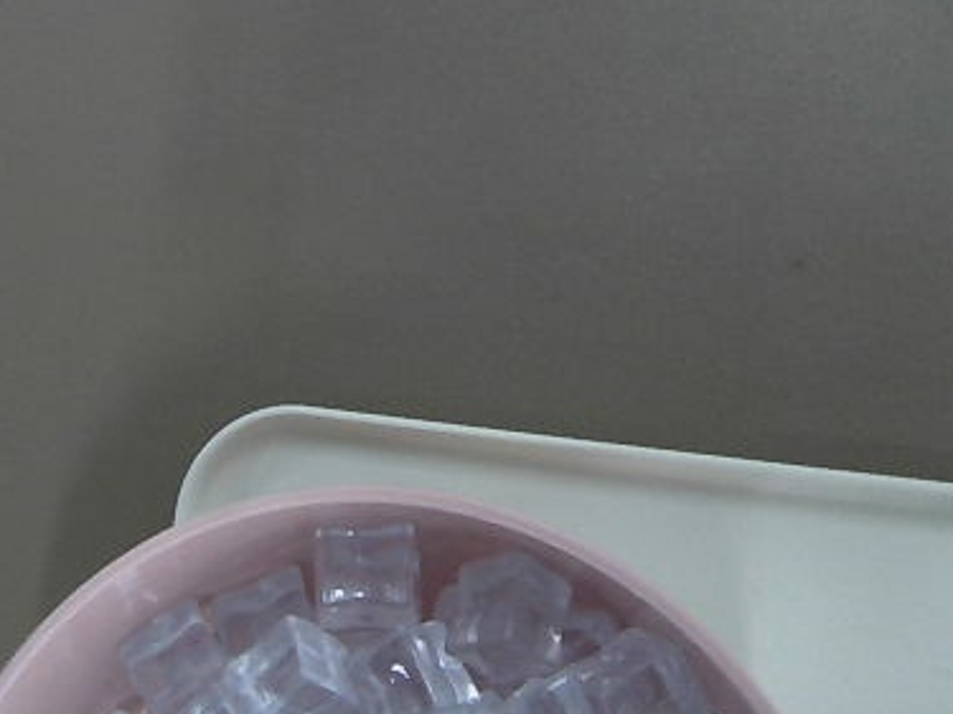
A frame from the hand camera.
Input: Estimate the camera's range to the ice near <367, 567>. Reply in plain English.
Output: Seen from the camera, the ice near <367, 567> lies at a depth of 28.4 centimeters.
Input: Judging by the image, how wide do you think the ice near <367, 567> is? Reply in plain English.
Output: In reality, the ice near <367, 567> is 2.5 centimeters wide.
